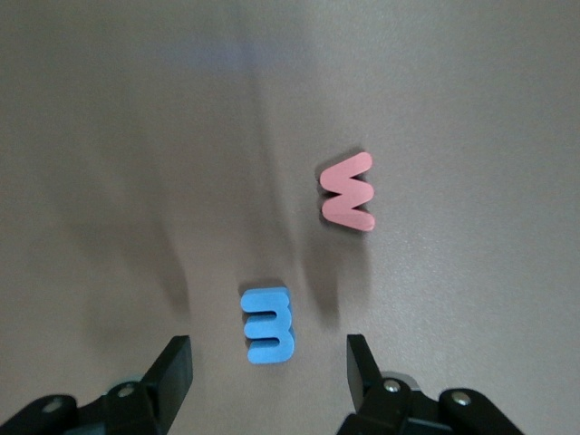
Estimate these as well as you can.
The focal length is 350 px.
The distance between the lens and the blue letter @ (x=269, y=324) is 17 cm.
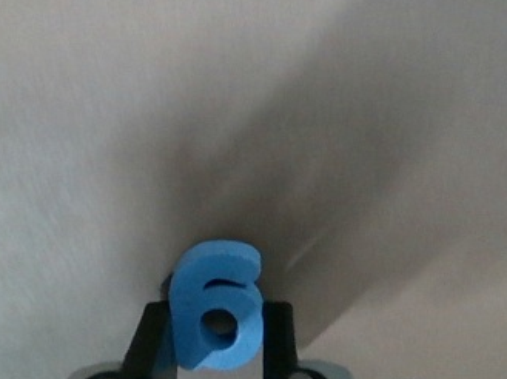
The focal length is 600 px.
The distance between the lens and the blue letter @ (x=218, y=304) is 15 cm.
